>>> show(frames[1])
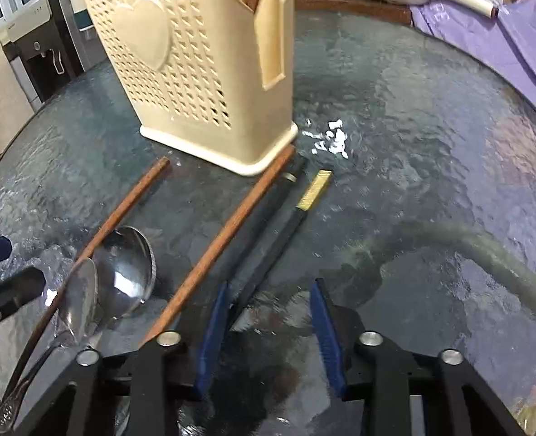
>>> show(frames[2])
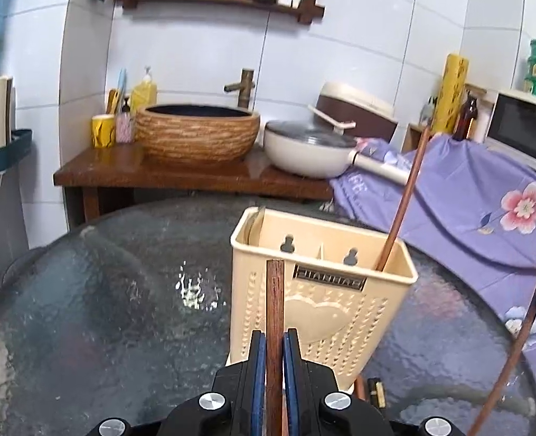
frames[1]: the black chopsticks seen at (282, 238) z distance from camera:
154 mm.
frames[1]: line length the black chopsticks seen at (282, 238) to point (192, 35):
118 mm.
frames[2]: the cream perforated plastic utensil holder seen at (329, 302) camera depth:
238 mm.
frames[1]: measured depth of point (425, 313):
120 mm.
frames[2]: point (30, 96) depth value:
699 mm.
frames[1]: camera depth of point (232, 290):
139 mm.
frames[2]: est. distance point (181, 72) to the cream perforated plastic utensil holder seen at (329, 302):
1146 mm.
